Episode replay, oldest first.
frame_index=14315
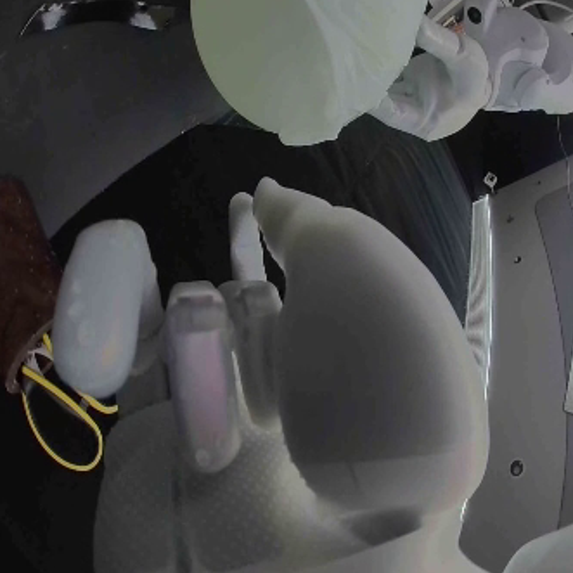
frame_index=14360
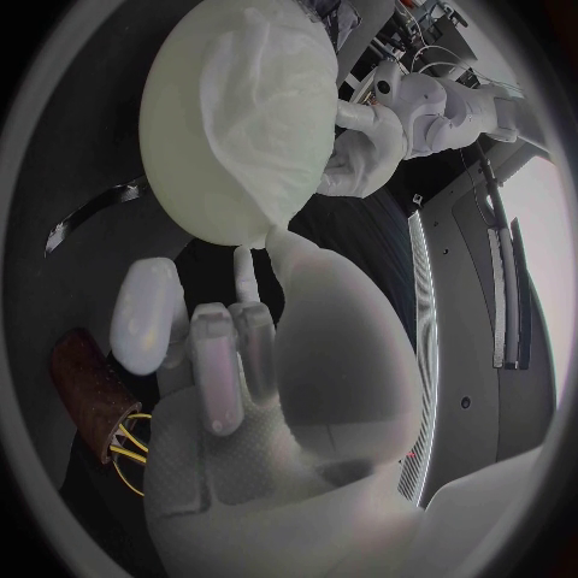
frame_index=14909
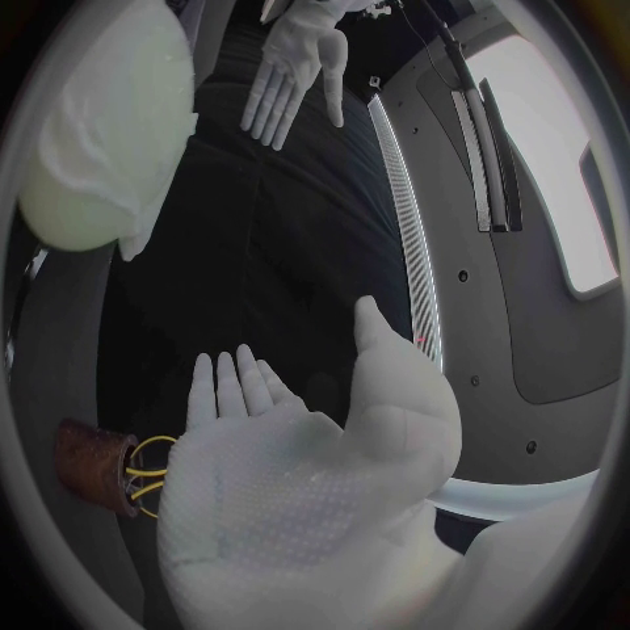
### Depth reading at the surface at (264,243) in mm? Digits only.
716

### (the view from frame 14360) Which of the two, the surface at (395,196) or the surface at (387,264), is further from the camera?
surface at (395,196)

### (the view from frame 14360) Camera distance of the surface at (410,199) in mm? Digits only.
1947

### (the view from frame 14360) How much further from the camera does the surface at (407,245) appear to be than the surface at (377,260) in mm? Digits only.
507

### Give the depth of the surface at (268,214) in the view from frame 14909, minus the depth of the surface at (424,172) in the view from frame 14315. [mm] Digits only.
-688

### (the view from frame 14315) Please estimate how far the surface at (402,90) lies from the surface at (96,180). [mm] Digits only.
388

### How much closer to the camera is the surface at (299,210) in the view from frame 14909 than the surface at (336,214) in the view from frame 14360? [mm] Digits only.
299

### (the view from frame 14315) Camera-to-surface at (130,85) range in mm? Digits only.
157

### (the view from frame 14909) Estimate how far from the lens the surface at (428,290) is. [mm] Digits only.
1143

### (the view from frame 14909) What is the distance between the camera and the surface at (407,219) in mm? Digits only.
1333

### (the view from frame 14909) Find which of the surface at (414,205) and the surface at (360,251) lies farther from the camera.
surface at (414,205)

